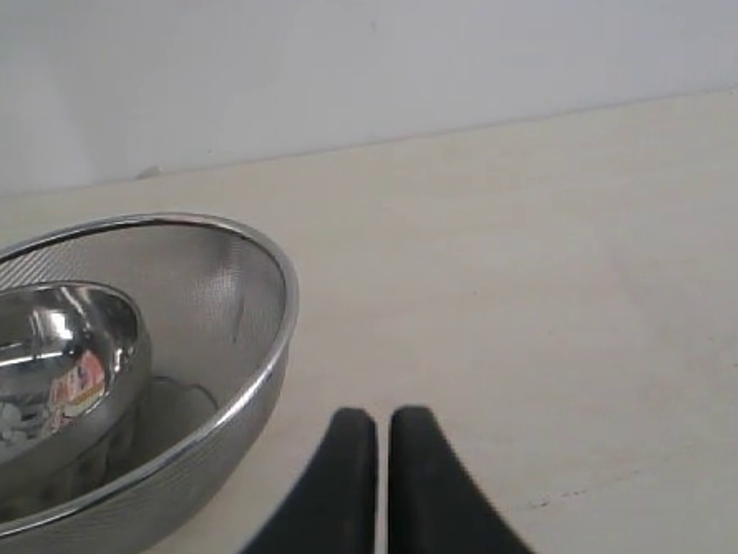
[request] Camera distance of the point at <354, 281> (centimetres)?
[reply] approximately 50.9 cm
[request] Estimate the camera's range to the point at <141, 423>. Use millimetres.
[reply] approximately 398 mm
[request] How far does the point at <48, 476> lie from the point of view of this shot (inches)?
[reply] approximately 12.8 in
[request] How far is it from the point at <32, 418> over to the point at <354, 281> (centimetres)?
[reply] approximately 19.6 cm
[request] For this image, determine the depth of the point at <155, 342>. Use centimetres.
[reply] approximately 44.5 cm
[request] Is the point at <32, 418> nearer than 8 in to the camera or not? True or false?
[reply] false
